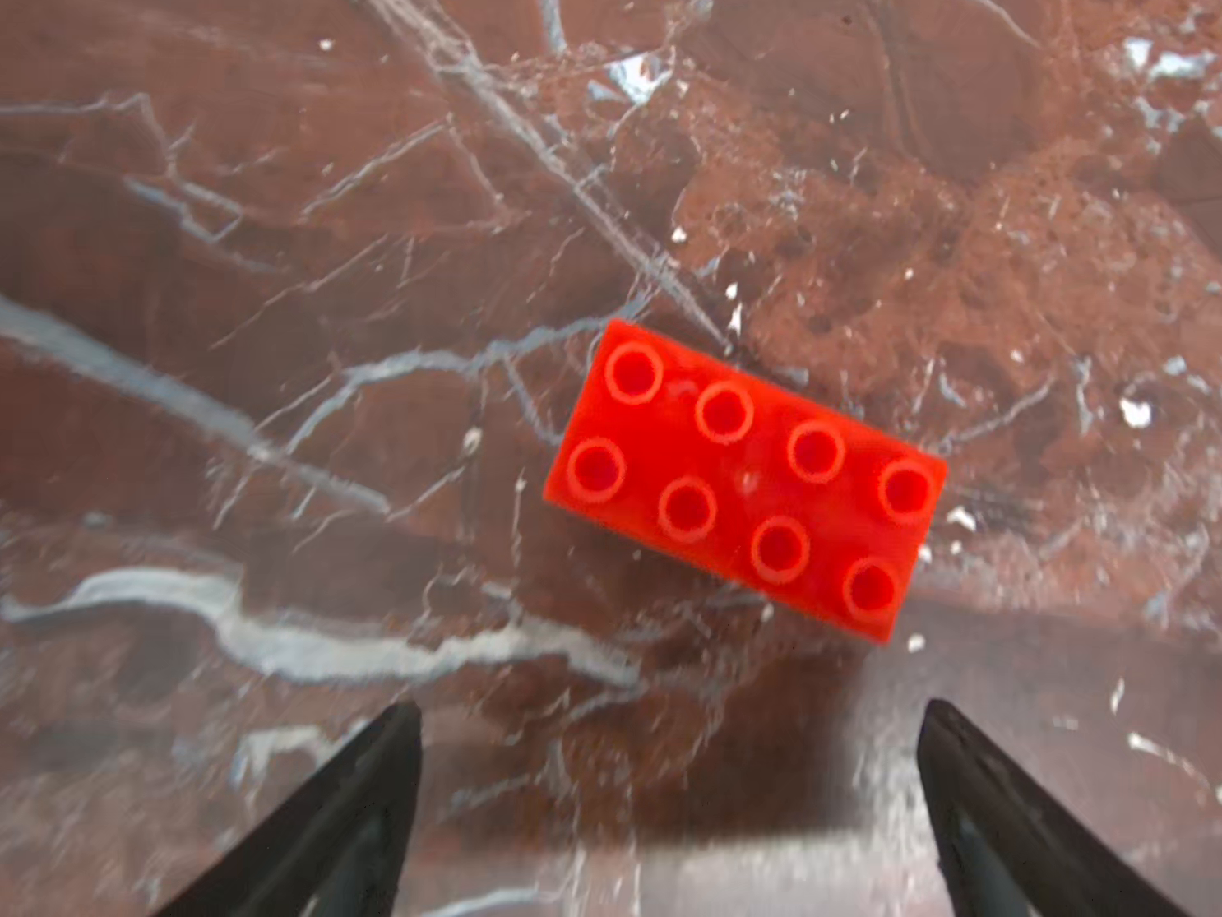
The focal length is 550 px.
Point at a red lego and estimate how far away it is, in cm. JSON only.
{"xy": [706, 462], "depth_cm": 9.4}
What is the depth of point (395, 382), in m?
0.11
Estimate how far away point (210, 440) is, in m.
0.11
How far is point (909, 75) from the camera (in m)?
0.12
